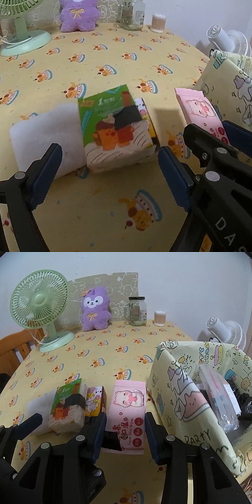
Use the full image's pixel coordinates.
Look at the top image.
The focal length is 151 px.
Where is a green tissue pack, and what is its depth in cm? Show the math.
Pixel: (116, 127)
Endpoints: (82, 136), (144, 120)
Size in the image = sqrt((144 - 82)^2 + (136 - 120)^2) = 64 px
Real size: about 5.1 cm
Depth = focal length * real size / size in the image = 151 * 5.1 / 64 = 12.0 cm
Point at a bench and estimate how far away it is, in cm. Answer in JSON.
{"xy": [83, 215], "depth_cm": 10.4}
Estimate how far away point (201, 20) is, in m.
0.61
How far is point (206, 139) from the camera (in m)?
0.08
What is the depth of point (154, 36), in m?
0.46
